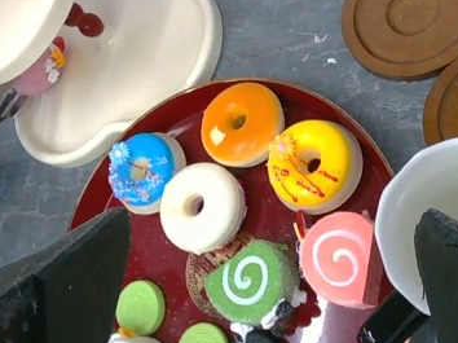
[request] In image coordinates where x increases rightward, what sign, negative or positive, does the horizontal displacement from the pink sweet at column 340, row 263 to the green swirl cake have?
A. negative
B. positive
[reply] A
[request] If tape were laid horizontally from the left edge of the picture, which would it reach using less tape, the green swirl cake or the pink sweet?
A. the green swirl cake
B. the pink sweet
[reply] A
